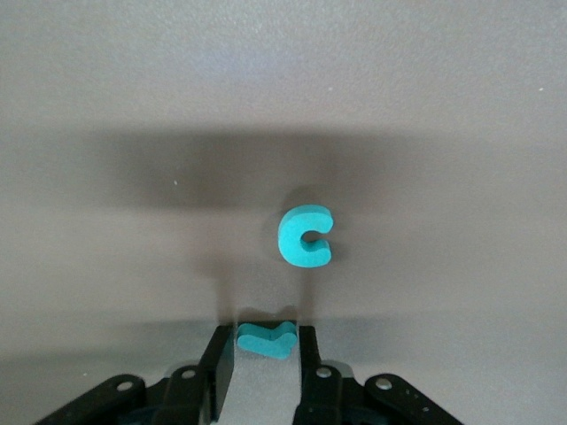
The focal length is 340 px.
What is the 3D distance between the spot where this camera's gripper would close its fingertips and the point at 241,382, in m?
0.023

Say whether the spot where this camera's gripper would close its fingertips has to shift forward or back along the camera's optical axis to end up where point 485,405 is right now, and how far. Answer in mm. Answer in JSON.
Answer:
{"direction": "forward", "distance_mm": 23}

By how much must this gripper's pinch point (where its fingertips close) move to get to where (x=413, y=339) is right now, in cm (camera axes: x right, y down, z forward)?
(7.2, -0.2, 0.1)

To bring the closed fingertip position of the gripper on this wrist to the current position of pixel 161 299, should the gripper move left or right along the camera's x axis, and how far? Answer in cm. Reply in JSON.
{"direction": "left", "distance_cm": 4.4}

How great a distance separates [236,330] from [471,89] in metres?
0.136

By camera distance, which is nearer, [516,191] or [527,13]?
[527,13]

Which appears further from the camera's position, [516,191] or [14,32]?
[516,191]

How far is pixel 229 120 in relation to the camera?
0.401ft

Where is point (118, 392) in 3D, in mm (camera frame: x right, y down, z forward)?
(-52, 54, 105)

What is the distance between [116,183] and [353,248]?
0.317 ft

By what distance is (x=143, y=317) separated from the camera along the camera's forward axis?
151 mm

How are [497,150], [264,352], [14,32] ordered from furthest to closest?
[264,352] → [497,150] → [14,32]

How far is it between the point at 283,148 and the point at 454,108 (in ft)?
0.212

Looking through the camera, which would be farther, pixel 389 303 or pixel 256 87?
pixel 389 303

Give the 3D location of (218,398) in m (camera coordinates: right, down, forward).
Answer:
(-0.026, 0.070, 0.130)

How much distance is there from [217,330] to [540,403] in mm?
183

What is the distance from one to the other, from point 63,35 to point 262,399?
6.91 inches

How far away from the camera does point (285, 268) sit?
0.480 ft

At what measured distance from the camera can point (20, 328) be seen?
0.149 metres

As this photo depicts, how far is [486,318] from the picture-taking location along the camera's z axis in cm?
16.3

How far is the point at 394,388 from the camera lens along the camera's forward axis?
106mm

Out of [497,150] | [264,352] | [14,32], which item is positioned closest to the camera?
[14,32]

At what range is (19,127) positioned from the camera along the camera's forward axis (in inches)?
4.66

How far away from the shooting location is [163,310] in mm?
150

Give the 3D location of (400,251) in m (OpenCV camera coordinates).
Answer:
(0.049, 0.015, 0.146)

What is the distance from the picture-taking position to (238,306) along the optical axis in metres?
0.152

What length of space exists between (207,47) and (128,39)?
2.5 cm
